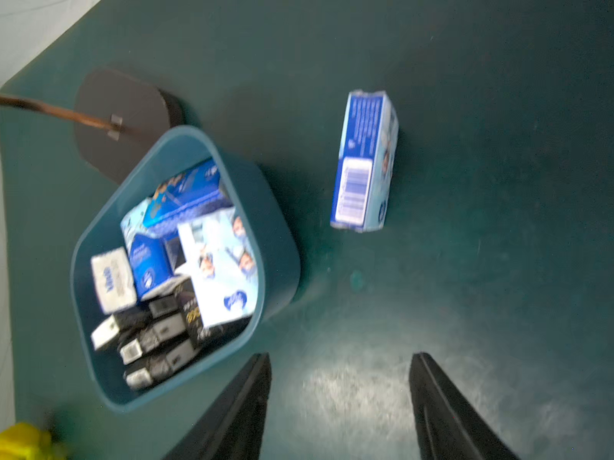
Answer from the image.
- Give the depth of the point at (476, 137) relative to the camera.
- 6.2 in
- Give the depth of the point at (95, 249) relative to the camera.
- 11.9 in
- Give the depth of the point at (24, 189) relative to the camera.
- 20.7 in
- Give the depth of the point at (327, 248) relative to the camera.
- 8.3 in
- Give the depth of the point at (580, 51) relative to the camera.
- 5.3 in
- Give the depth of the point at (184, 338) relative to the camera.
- 10.5 in
